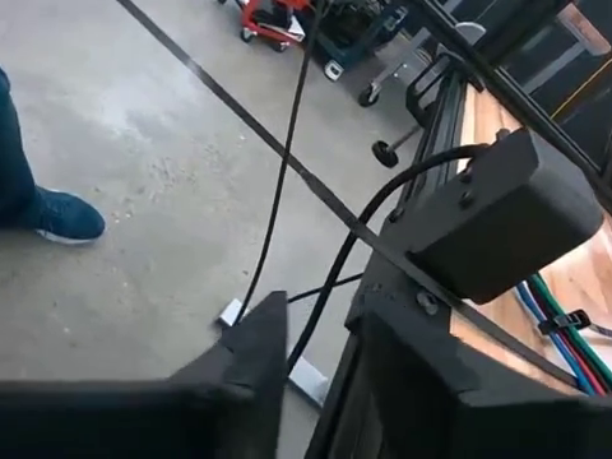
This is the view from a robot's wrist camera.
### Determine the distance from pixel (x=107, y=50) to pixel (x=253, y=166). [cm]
About 59.1 cm.

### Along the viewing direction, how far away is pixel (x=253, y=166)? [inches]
About 55.0 in.

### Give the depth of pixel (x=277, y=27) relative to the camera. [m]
About 2.034 m.

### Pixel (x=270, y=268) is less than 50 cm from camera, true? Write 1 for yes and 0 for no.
0

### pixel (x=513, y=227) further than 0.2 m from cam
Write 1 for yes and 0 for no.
0

